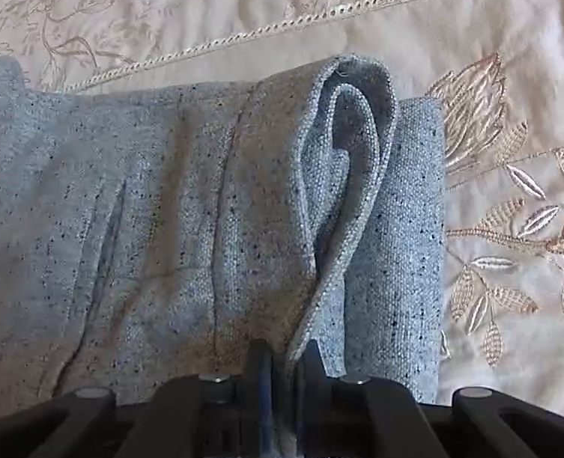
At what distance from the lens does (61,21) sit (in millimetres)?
373

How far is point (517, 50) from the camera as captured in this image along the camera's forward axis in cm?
21.0

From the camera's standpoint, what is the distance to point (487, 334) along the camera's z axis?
18.5 centimetres

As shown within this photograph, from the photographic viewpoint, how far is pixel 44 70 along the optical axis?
14.15 inches

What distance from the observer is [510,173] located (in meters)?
0.197

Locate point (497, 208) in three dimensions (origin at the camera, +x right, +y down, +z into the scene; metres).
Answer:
(0.079, -0.007, 0.196)

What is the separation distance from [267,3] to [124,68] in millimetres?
95

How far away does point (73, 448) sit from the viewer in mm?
73

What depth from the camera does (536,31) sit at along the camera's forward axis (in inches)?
8.21

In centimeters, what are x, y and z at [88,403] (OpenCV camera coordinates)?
(-3.2, 2.9, 8.7)

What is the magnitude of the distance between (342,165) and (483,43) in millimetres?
113

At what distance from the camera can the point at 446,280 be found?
198 mm

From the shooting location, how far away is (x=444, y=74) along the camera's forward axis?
0.222 m

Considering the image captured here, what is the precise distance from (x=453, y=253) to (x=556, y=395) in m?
0.064

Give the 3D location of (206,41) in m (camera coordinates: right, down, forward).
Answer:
(-0.041, -0.101, 0.292)
